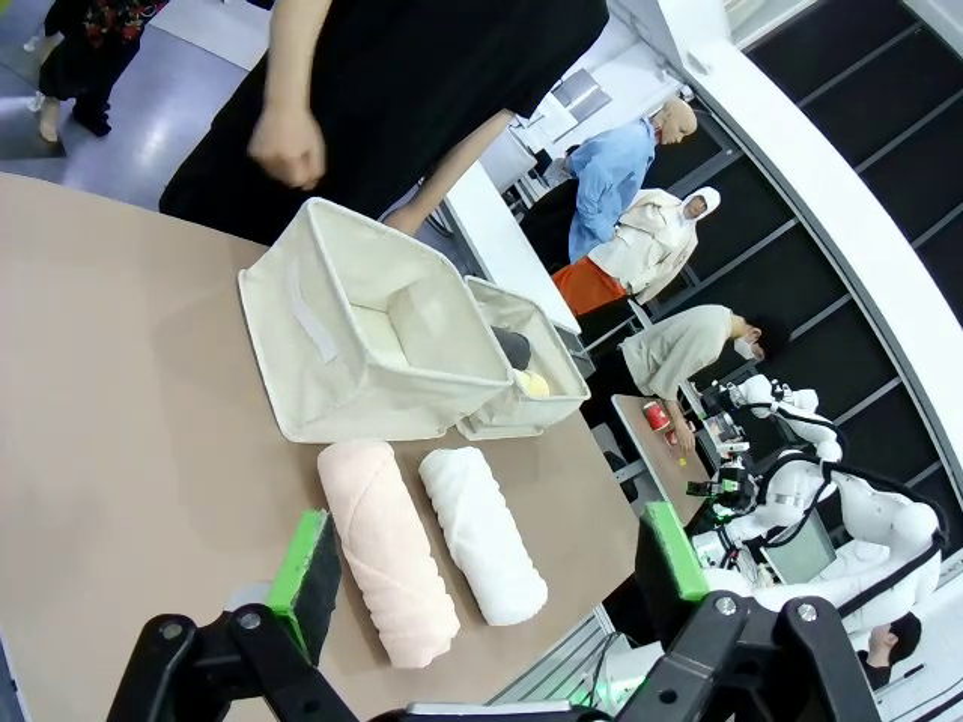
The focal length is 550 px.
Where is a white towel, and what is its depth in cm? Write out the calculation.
Location: (483, 537)
Edge pixels: (441, 450), (522, 620)
Apparent span = sqrt((522 - 441)^2 + (620 - 450)^2) = 188 px
Physical span: about 21.1 cm
Depth = focal length * physical span / apparent span = 550 * 21.1 / 188 = 61.7 cm
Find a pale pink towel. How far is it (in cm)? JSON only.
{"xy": [385, 548], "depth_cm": 45.2}
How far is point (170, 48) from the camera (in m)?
1.928
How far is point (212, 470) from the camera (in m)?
0.415
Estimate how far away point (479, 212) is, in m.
1.599
